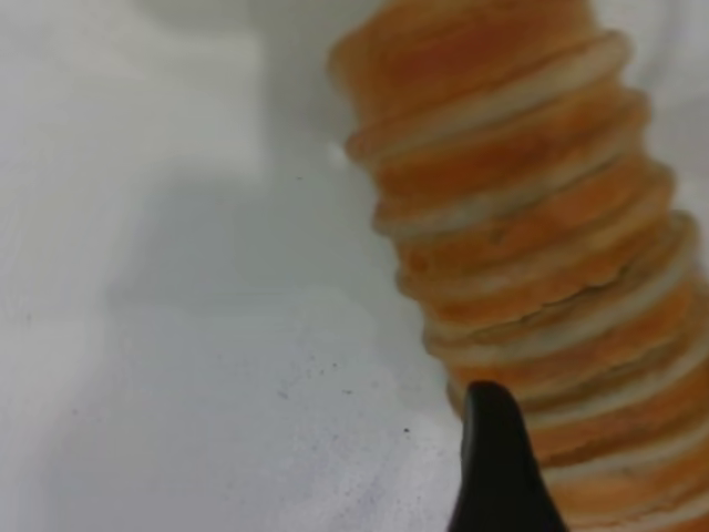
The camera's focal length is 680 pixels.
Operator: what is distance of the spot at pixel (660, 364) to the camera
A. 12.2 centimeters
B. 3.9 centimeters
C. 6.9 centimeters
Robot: A.
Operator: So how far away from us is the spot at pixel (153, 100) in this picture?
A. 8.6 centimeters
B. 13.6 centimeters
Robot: B.
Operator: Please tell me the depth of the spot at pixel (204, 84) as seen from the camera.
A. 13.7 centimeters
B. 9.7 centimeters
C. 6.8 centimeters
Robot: A.
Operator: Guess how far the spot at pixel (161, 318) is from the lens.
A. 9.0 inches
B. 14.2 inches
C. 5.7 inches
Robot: C.
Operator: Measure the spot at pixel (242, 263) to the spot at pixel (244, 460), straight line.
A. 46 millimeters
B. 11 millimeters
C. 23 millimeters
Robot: A.
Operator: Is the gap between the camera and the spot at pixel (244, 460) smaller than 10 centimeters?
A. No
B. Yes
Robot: A.
